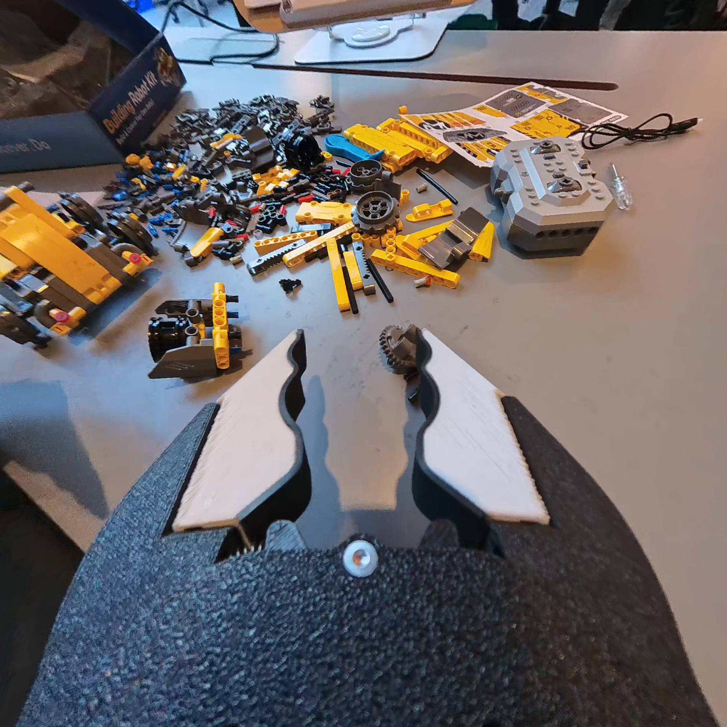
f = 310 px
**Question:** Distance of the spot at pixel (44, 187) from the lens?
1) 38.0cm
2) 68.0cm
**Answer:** 1)

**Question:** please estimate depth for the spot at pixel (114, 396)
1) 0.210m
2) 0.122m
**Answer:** 1)

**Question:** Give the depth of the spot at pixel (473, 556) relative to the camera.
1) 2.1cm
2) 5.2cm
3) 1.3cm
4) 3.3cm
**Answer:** 2)

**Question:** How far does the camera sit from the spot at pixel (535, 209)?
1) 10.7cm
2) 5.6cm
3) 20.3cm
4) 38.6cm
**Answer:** 3)

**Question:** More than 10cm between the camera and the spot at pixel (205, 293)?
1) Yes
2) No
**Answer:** 1)

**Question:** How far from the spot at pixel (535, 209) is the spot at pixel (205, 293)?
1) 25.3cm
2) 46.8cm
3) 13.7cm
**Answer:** 1)

